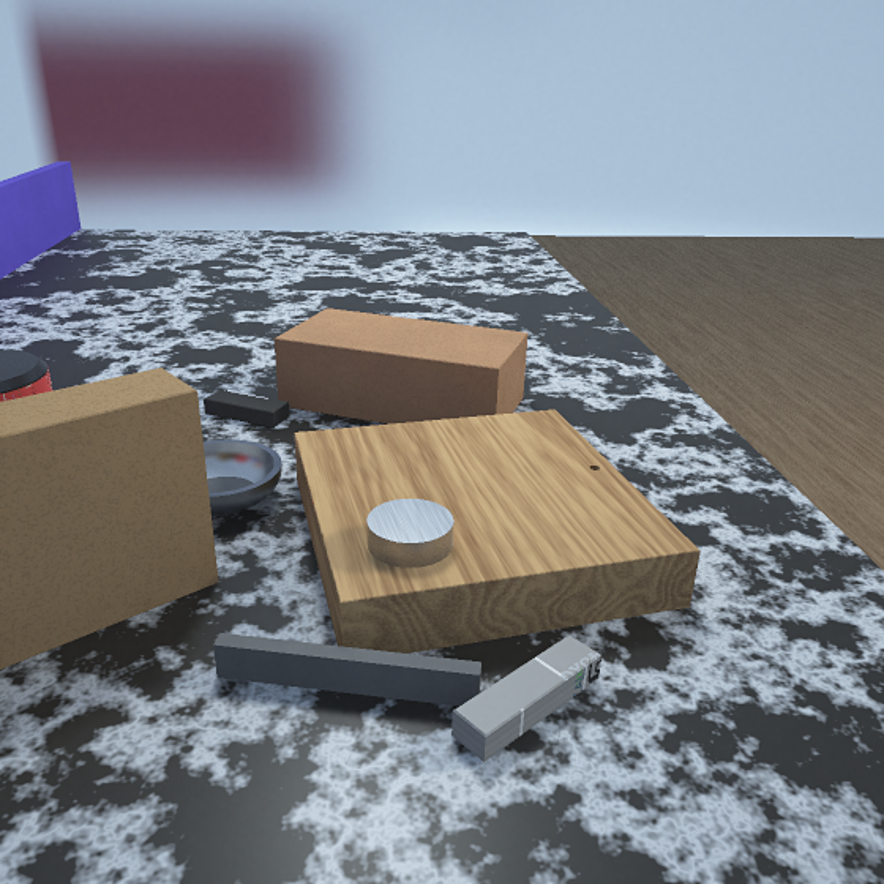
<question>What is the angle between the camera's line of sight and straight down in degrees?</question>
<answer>65</answer>
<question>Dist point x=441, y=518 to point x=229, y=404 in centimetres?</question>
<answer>29.8</answer>
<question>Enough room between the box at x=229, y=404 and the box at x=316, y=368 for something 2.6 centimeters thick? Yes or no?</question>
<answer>No.</answer>
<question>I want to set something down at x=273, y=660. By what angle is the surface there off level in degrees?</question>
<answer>89</answer>
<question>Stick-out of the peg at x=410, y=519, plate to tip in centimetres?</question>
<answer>1.5</answer>
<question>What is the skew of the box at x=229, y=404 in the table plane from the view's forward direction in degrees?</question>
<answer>69</answer>
